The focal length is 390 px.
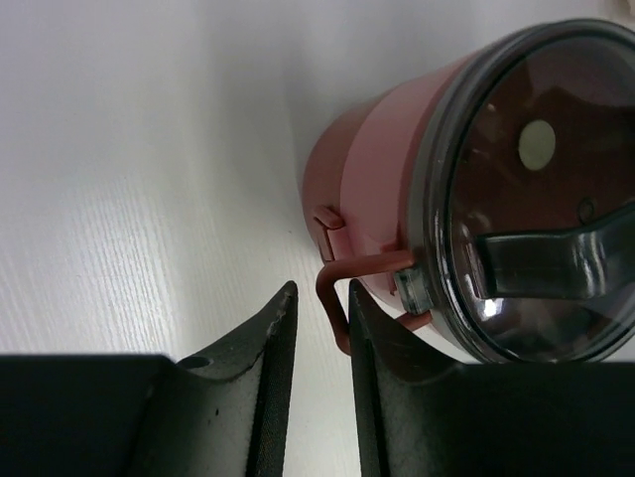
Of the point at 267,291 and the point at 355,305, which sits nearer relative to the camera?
the point at 355,305

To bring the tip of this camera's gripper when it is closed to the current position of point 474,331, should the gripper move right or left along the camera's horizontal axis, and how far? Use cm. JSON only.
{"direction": "right", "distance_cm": 5.5}

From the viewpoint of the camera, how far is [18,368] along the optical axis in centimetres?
3.4

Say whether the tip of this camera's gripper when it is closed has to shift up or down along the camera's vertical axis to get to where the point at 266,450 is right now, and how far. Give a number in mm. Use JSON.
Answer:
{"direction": "down", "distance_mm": 23}

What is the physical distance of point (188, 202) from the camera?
27.3 centimetres

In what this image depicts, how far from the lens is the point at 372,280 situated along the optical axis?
171 mm

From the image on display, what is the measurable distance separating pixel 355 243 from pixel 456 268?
0.200 ft

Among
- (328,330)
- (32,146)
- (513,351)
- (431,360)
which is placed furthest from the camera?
(328,330)

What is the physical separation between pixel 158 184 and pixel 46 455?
25.9 centimetres

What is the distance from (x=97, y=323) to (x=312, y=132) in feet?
0.67

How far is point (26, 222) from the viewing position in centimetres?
24.3

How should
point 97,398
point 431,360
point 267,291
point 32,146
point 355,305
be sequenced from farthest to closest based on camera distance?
point 267,291
point 32,146
point 355,305
point 431,360
point 97,398

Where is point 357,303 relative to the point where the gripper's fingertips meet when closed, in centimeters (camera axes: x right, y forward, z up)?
(1.2, -3.3, 0.0)

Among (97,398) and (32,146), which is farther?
(32,146)

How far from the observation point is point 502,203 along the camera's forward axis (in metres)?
0.15

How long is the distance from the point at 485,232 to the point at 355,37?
221 mm

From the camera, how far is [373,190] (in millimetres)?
165

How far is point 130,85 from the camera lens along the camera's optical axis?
0.825 feet

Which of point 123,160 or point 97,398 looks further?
point 123,160

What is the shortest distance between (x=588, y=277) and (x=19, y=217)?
0.989ft

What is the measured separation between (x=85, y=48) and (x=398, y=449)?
0.936 feet

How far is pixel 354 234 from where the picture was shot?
0.602 ft

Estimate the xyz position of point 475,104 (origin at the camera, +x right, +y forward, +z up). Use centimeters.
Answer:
(5.1, 12.9, 4.5)

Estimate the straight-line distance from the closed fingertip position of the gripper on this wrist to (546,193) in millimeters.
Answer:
102

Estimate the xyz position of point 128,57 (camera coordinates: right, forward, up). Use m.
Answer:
(-0.126, 0.249, 0.118)

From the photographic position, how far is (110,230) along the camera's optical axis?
26.0cm

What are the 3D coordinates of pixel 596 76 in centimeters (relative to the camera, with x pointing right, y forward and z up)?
(10.8, 15.2, 6.5)
